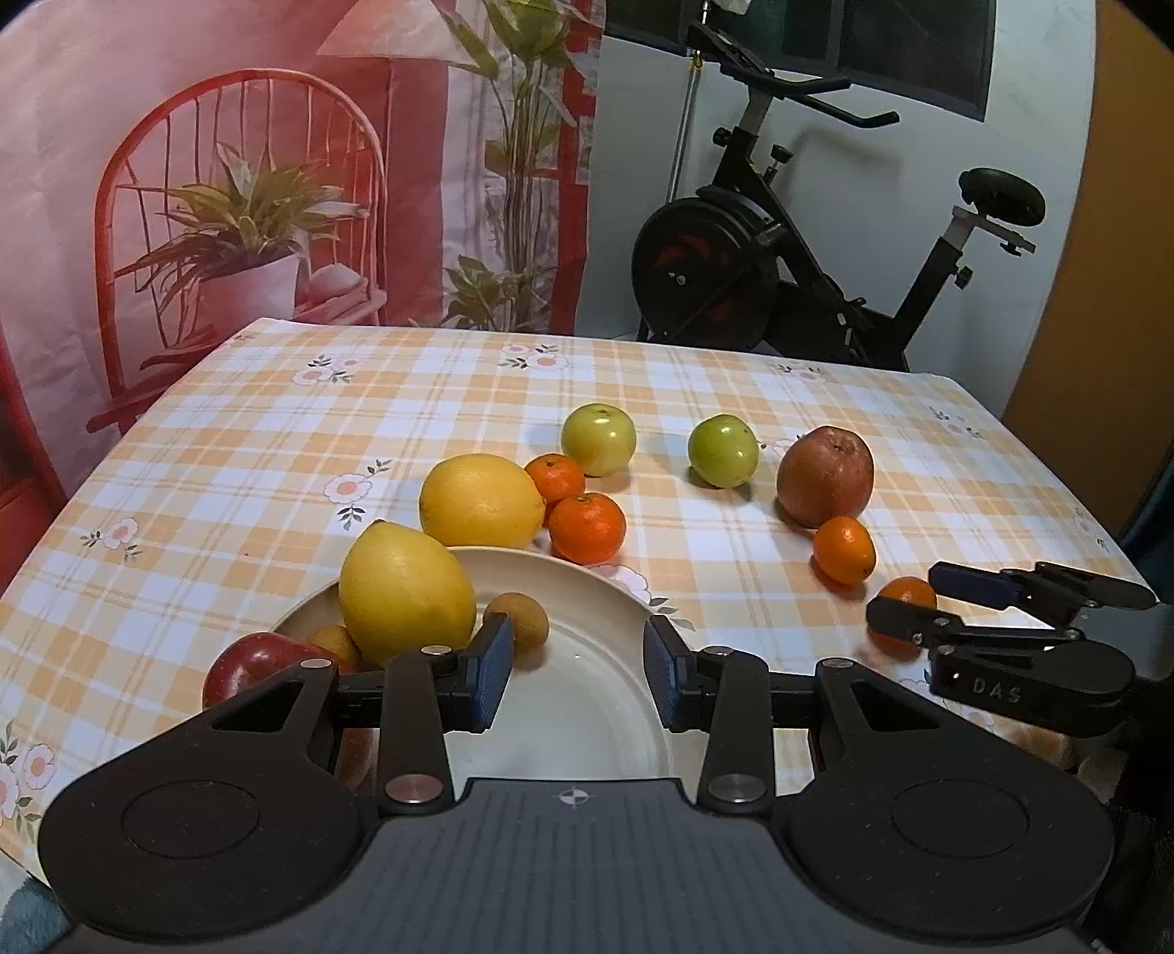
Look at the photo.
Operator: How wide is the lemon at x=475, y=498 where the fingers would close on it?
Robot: 0.06 m or so.
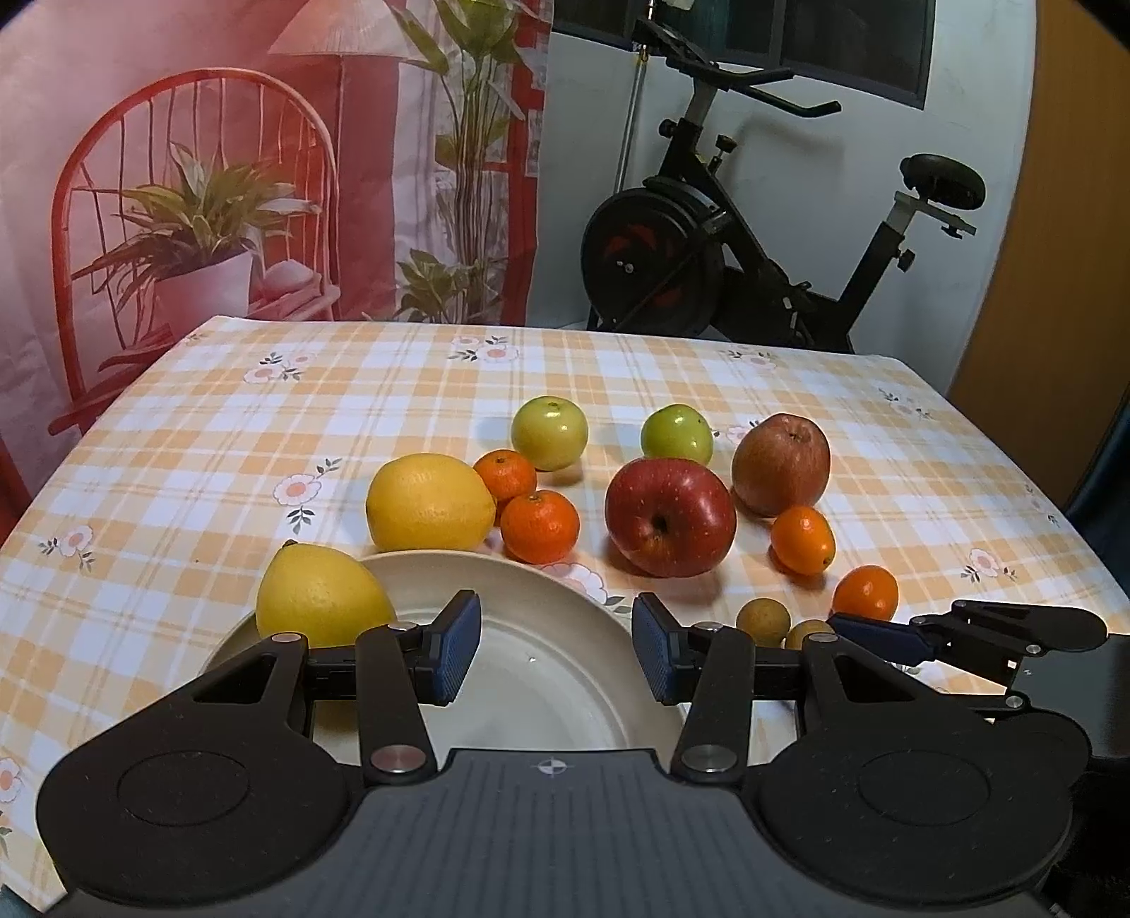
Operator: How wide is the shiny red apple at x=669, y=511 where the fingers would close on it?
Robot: 0.07 m or so.
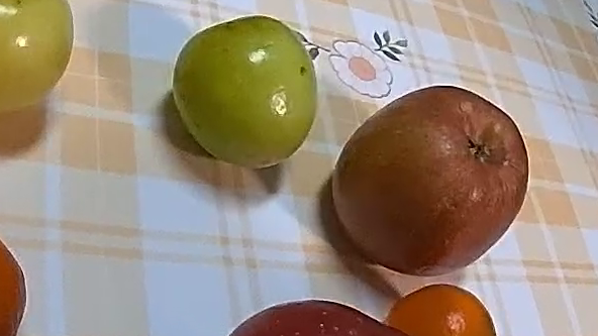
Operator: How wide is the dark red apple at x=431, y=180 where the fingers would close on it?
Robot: 0.07 m or so.
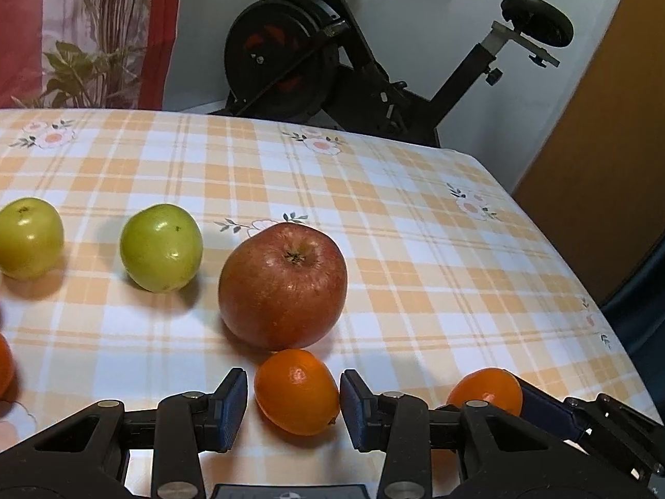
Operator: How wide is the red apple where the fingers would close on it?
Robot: 0.06 m or so.
